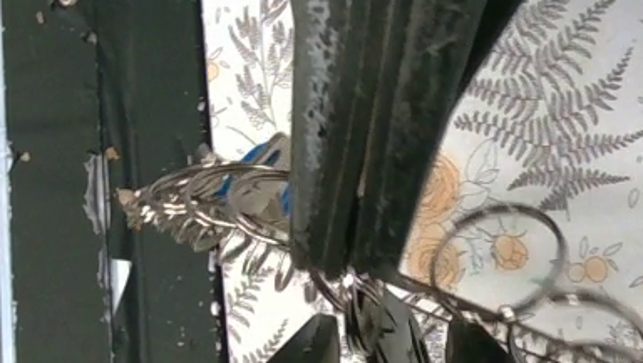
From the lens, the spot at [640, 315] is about 34.4 cm away.
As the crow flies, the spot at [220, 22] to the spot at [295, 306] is 16.8 cm.
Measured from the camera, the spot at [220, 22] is 42.8 cm away.
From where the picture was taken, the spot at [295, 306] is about 38.7 cm away.
